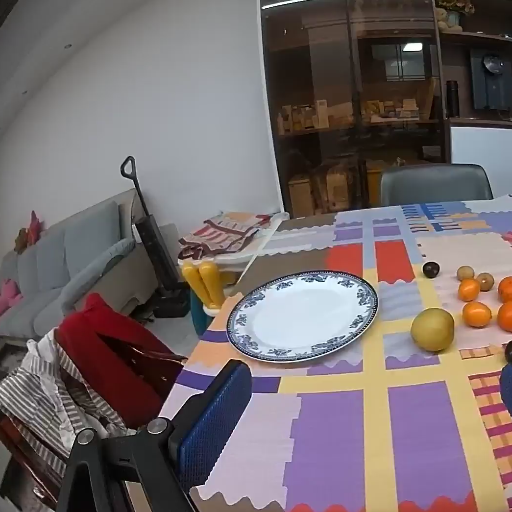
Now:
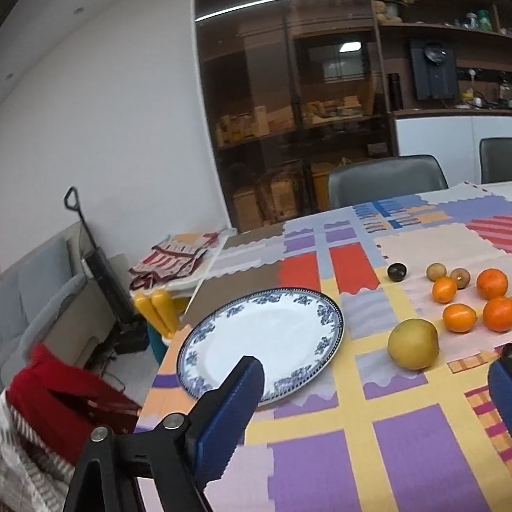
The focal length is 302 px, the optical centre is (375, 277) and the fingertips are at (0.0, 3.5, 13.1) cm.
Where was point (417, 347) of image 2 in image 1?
[435, 331]
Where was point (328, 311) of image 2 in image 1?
[366, 295]
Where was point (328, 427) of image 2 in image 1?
[350, 387]
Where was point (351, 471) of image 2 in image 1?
[362, 424]
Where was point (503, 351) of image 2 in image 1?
[507, 347]
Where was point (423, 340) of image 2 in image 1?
[440, 326]
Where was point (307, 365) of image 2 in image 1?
[342, 335]
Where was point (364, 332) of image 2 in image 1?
[394, 316]
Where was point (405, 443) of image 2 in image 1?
[411, 408]
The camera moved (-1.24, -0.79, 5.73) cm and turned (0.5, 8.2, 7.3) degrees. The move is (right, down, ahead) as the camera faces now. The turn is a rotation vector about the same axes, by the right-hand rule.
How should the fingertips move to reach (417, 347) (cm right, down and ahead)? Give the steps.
Same point in image 1: (435, 331)
Lens distortion: small
Without the rotation = (435, 331) rotated by (-0.5, -8.2, -7.3) degrees = (398, 327)
Disparity in y = 327 − 347 = -20 px
Pixels from centre = 327 − 277 = 50 px
Depth = (focal length × move down − pixels from centre × move ahead) ÷ disparity = (302 × (-0.79) − 50 × 5.73) ÷ (-20) = (-238.58 − 286.5) ÷ (-20) = -525.08 ÷ (-20) = 26.3 cm
Right of the camera = (x − centre x) × depth ÷ focal length = (417 − 375) × 26.3 ÷ 302 = 3.7 cm
Down from the camera = (y − centre y) × depth ÷ focal length = (347 − 277) × 26.3 ÷ 302 = 6.1 cm
Offset = (right, down, depth) − fingertips = (3.7, 6.1, 26.3) − (0.0, 3.5, 13.1) = (3.7, 2.6, 13.2) cm
Between the fingers? no
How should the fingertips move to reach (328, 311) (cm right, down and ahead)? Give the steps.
Same point in image 1: (366, 295)
Lens distortion: small
Without the rotation = (366, 295) rotated by (-0.5, -8.2, -7.3) degrees = (325, 302)
Disparity in y = 302 − 311 = -9 px, too small to triangulate
Depth by eye ≈ 36.8 cm
Right of the camera ≈ -5.9 cm
Down from the camera ≈ 4.2 cm
Offset = (right, down, depth) − fingertips = (-5.9, 4.2, 36.8) − (0.0, 3.5, 13.1) = (-5.9, 0.7, 23.7) cm
Between the fingers? no
